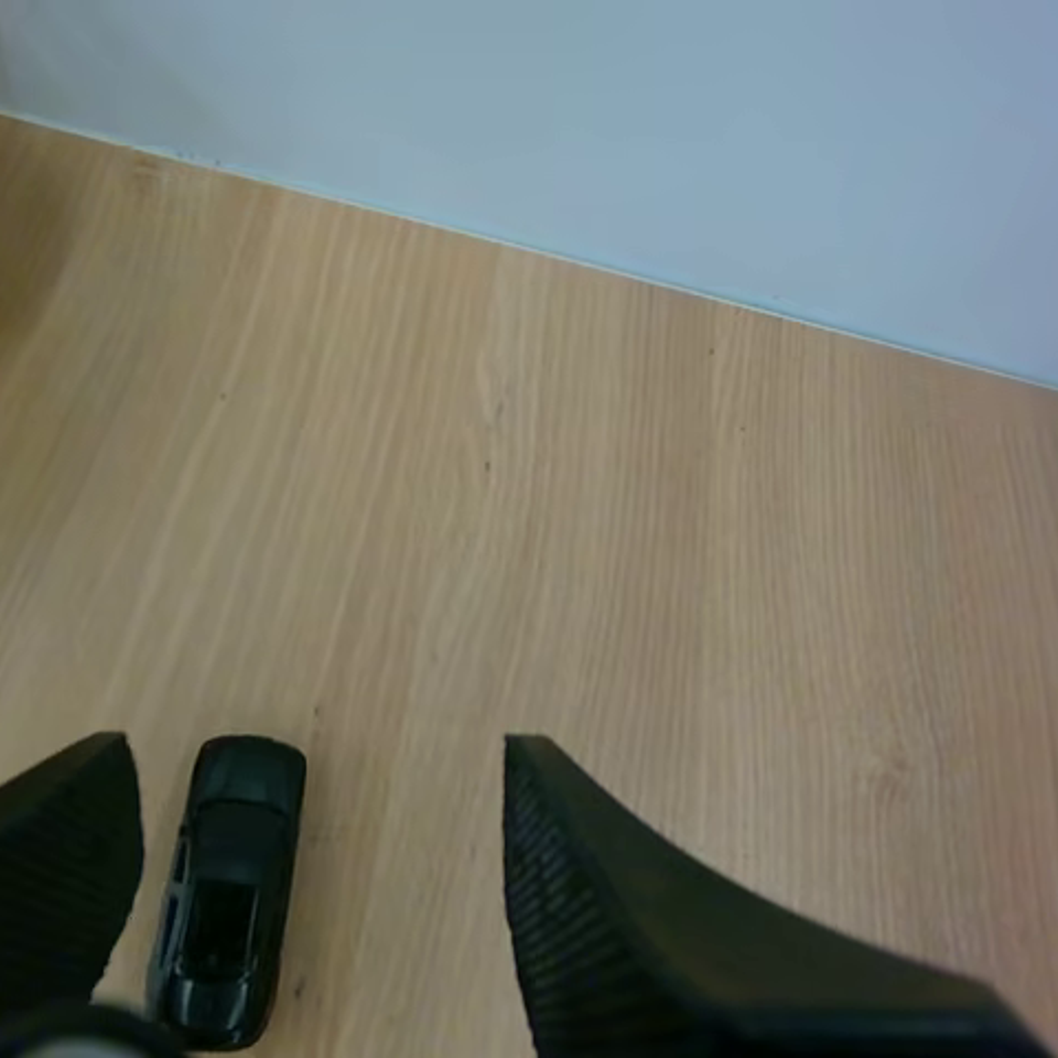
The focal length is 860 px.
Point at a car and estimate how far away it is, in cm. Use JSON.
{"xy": [214, 970], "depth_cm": 17.7}
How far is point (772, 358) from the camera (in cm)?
30.6
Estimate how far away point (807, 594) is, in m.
0.264
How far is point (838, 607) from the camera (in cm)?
26.4
